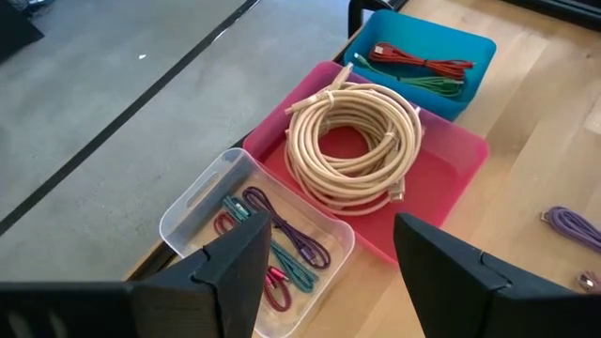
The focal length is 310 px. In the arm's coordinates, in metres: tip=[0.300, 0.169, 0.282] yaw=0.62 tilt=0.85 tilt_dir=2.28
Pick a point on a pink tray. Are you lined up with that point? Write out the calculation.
Pink tray: pixel (454, 153)
Where the gripper would land if lowered straight down: (336, 302)
Offset right in the picture ≈ 0.165 m
Offset up in the picture ≈ 0.177 m
Picture right, in the arm's axes = (cos(yaw), sin(yaw)) = (cos(0.62), sin(0.62)) = (0.814, 0.581)
Picture up, in the arm's axes = (-sin(yaw), cos(yaw)) = (-0.581, 0.814)
Move = offset right × picture right + offset up × picture up = 0.165 × (0.814, 0.581) + 0.177 × (-0.581, 0.814) = (0.031, 0.240) m
Goal = tip + move = (0.300, 0.169) + (0.031, 0.240) = (0.331, 0.409) m
Length of the move = √(0.031² + 0.240²) = 0.242 m
Lined up (within 0.02 m)? 0.242 ≥ 0.02, so no
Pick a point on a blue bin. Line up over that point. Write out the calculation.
Blue bin: pixel (428, 40)
Where the gripper would land if lowered straight down: (336, 302)
Offset right in the picture ≈ 0.157 m
Offset up in the picture ≈ 0.354 m
Picture right, in the arm's axes = (cos(yaw), sin(yaw)) = (cos(0.62), sin(0.62)) = (0.814, 0.581)
Picture up, in the arm's axes = (-sin(yaw), cos(yaw)) = (-0.581, 0.814)
Move = offset right × picture right + offset up × picture up = 0.157 × (0.814, 0.581) + 0.354 × (-0.581, 0.814) = (-0.078, 0.379) m
Goal = tip + move = (0.300, 0.169) + (-0.078, 0.379) = (0.222, 0.548) m
Length of the move = √((-0.078)² + 0.379²) = 0.387 m
Lined up before the move (within 0.02 m)? 0.387 ≥ 0.02, so no
